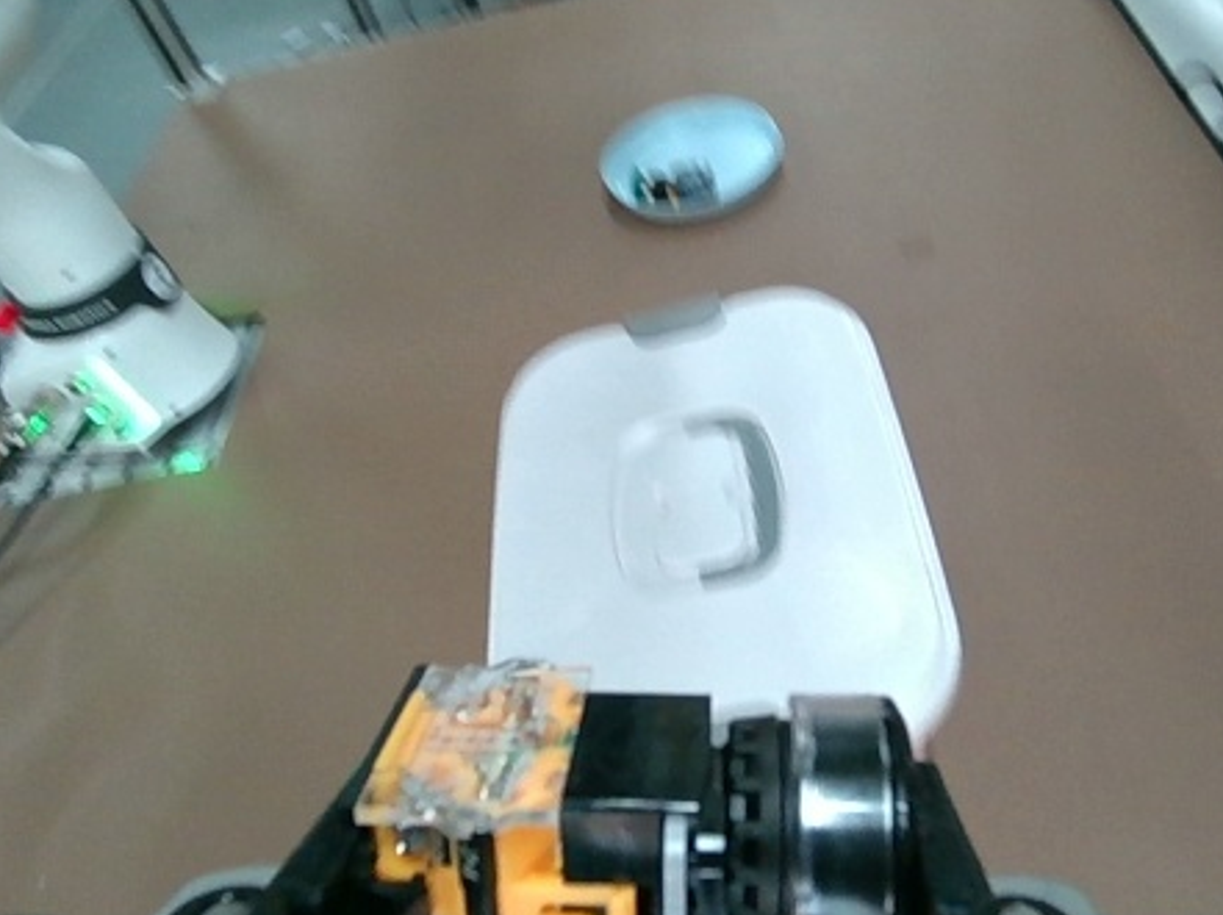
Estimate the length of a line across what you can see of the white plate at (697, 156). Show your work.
Real size ≈ 18.8 cm
Opposite edges: (600, 159), (780, 159)
Size in the image = 780 − 600 = 180 px
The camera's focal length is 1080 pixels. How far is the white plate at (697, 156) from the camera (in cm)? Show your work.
Distance from the camera = focal length × real size ÷ size in the image = 1080 × 18.8 ÷ 180 = 112.8 cm
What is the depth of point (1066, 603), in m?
0.683
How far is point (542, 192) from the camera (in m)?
1.123
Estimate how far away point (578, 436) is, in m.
0.650
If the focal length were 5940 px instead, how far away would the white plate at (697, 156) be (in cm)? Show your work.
Distance from the camera = focal length × real size ÷ size in the image = 5940 × 18.8 ÷ 180 = 620.4 cm
